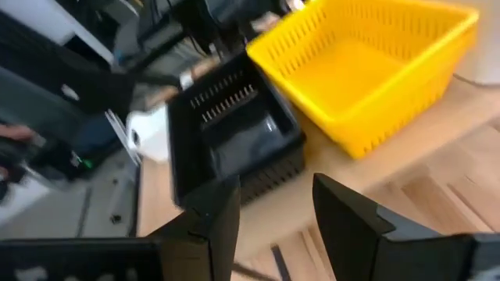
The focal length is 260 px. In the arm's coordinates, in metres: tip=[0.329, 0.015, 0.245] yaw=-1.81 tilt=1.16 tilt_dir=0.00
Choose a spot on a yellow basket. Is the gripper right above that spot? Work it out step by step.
Yellow basket: pixel (358, 57)
Where the gripper would land: below the picture
Offset right in the picture ≈ 0.065 m
Offset up in the picture ≈ 0.177 m
Picture right, in the arm's axes = (cos(yaw), sin(yaw)) = (cos(-1.81), sin(-1.81)) = (-0.237, -0.972)
Picture up, in the arm's axes = (-sin(yaw), cos(yaw)) = (0.972, -0.237)
Move = offset right × picture right + offset up × picture up = 0.065 × (-0.237, -0.972) + 0.177 × (0.972, -0.237) = (0.157, -0.105) m
Target = tip + move = (0.329, 0.015) + (0.157, -0.105) = (0.486, -0.090) m
Length of the move = √(0.157² + (-0.105)²) = 0.189 m
Lined up (within 0.02 m)? 0.189 ≥ 0.02, so no
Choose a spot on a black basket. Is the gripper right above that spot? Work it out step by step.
Black basket: pixel (237, 135)
Where the gripper would land: below the picture
Offset right in the picture ≈ -0.079 m
Offset up in the picture ≈ 0.136 m
Picture right, in the arm's axes = (cos(yaw), sin(yaw)) = (cos(-1.81), sin(-1.81)) = (-0.237, -0.972)
Picture up, in the arm's axes = (-sin(yaw), cos(yaw)) = (0.972, -0.237)
Move = offset right × picture right + offset up × picture up = -0.079 × (-0.237, -0.972) + 0.136 × (0.972, -0.237) = (0.151, 0.045) m
Target = tip + move = (0.329, 0.015) + (0.151, 0.045) = (0.480, 0.060) m
Length of the move = √(0.151² + 0.045²) = 0.158 m
Lined up (within 0.02 m)? 0.158 ≥ 0.02, so no
